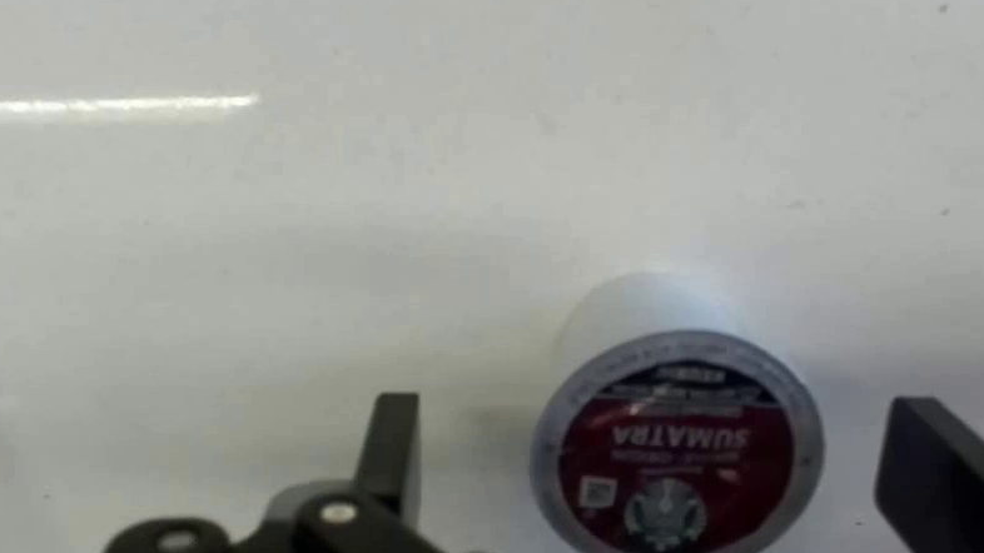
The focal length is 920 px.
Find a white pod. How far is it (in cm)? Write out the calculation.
Position in the image: (677, 452)
Opposite edges: (565, 538), (753, 342)
Size in pixels = sqrt((753 - 565)^2 + (538 - 342)^2) = 272 px
Actual size ≈ 5.1 cm
Distance from the camera = focal length * actual size / size in pixels = 920 * 5.1 / 272 = 17.2 cm
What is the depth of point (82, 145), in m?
0.195
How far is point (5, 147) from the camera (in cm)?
19.7
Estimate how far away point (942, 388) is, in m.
0.204
